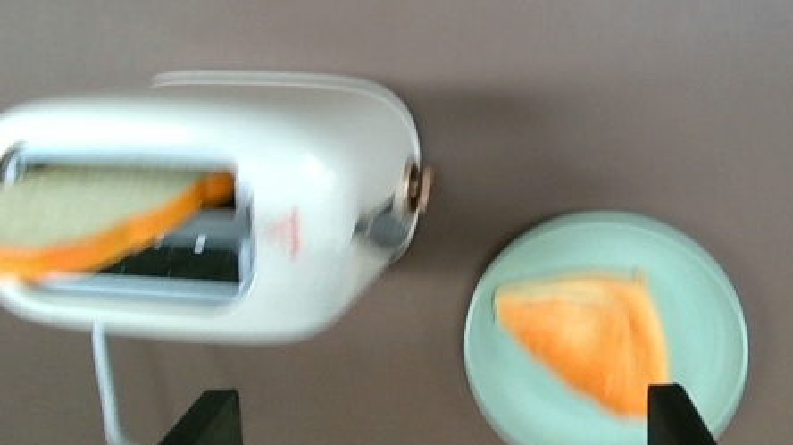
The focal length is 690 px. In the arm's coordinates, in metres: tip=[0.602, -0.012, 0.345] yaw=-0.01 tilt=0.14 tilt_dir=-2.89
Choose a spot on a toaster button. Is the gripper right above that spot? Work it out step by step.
Toaster button: pixel (420, 186)
Going straight down, the gripper lands at: (548, 138)
Error right in the image ≈ -0.084 m
Error up in the image ≈ -0.026 m
Image right, in the arm's axes = (cos(yaw), sin(yaw)) = (cos(-0.01), sin(-0.01)) = (1.000, -0.010)
Image up, in the arm's axes = (-sin(yaw), cos(yaw)) = (0.010, 1.000)
Move = error right * image right + error up * image up = -0.084 * (1.000, -0.010) + (-0.026) * (0.010, 1.000) = (-0.084, -0.025) m
New position = tip + move = (0.602, -0.012) + (-0.084, -0.025) = (0.518, -0.037) m
Distance to move = sqrt((-0.084)^2 + (-0.025)^2) = 0.088 m
Lined up (within 0.02 m)? 0.088 >= 0.02, so no
